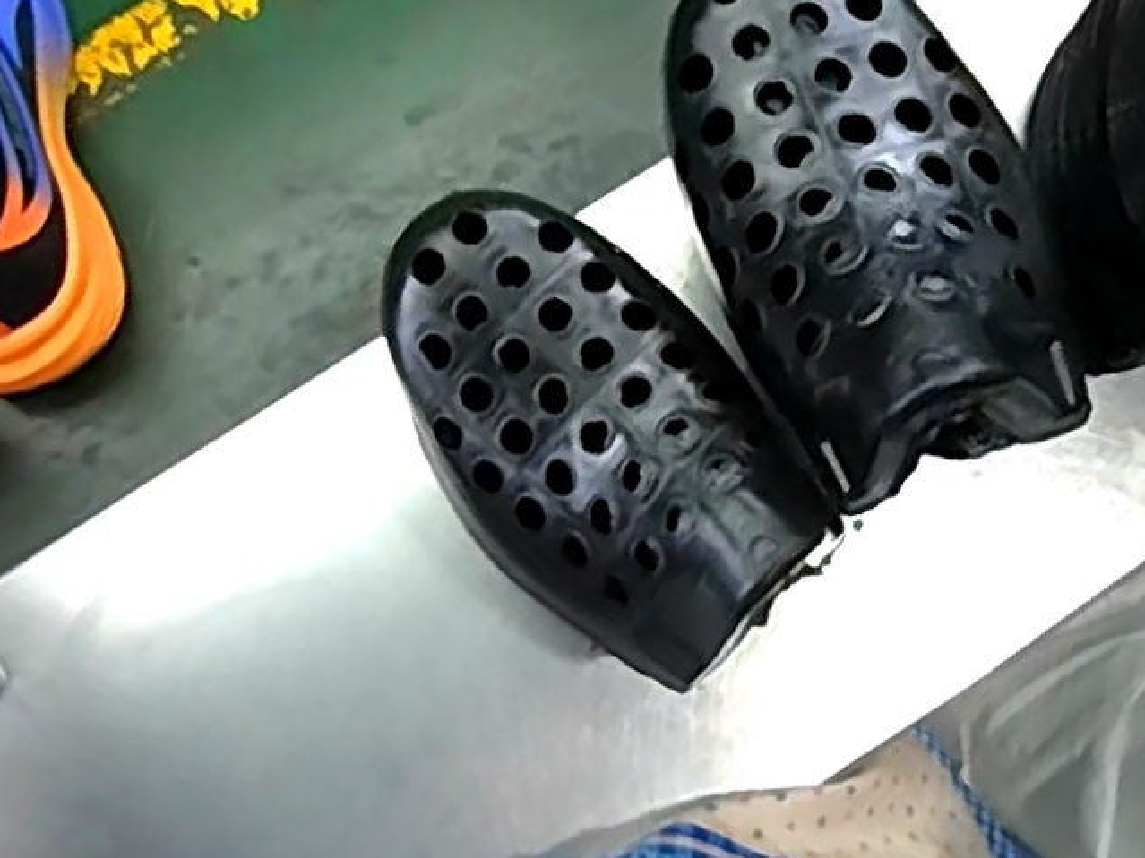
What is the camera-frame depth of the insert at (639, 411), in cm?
32.3
